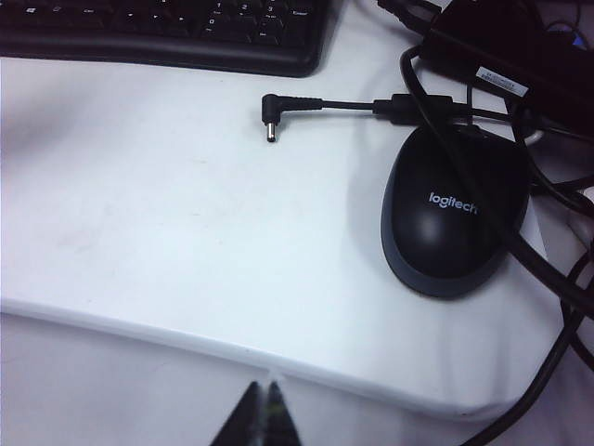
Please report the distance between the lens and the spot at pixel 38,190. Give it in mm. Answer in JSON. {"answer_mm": 238}
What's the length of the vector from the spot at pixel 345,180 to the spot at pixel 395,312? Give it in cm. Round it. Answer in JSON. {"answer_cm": 8}
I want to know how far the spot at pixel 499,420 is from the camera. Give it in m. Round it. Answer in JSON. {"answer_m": 0.17}
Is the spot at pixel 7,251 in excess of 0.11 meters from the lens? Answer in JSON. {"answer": true}
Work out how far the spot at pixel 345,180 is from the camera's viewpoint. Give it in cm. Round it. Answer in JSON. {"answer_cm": 24}
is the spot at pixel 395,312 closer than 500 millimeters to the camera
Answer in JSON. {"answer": true}
